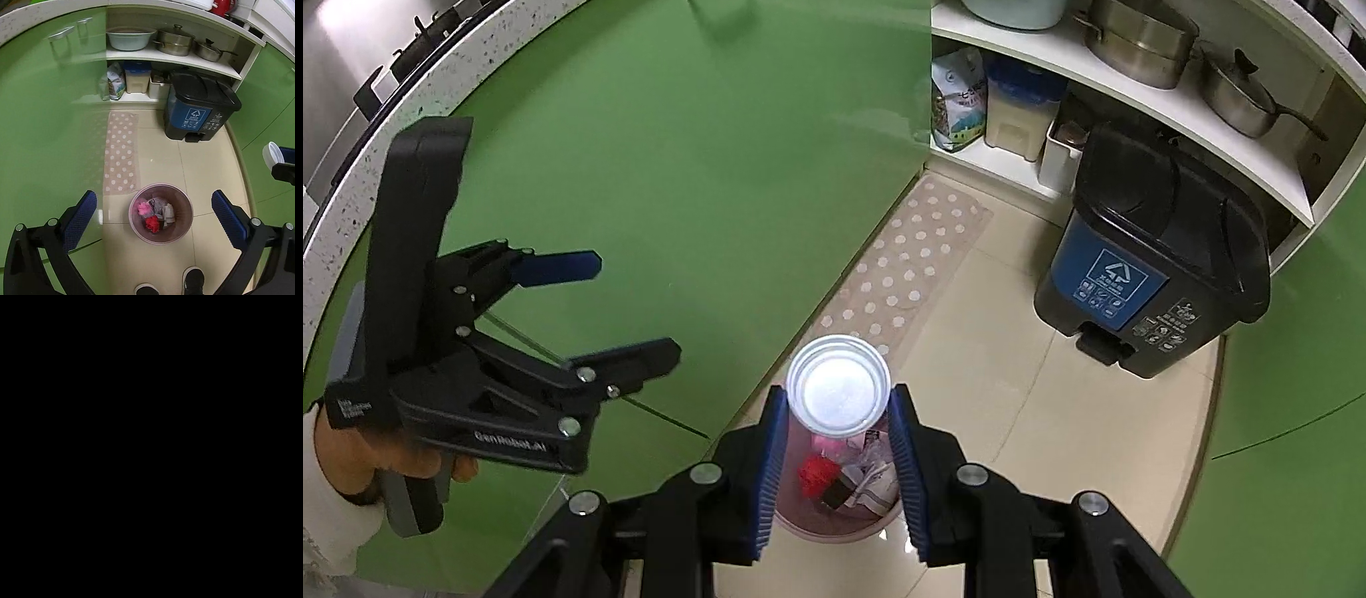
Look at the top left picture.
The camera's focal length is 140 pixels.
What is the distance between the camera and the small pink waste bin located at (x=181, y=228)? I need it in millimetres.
~434 millimetres
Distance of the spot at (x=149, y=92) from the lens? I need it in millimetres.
~934 millimetres
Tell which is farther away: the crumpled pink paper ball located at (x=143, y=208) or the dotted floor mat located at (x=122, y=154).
The dotted floor mat
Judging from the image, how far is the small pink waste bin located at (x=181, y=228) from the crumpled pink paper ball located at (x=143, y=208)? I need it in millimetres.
~195 millimetres
